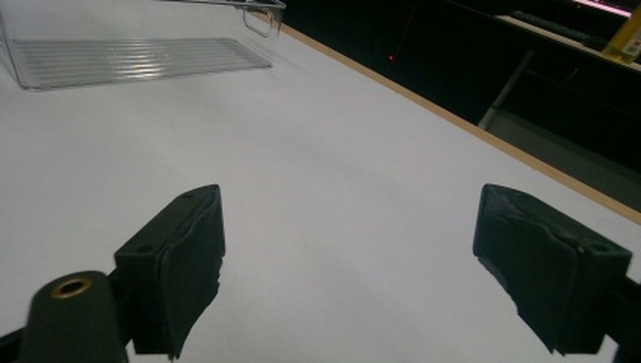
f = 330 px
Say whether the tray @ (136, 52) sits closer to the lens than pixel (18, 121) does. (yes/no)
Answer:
No
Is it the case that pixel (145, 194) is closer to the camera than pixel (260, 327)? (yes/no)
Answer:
No
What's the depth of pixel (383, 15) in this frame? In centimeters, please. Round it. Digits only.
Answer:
156
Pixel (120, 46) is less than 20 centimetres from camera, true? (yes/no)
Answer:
No
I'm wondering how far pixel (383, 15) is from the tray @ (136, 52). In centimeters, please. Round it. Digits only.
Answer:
147
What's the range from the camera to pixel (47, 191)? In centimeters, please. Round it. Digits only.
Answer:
18
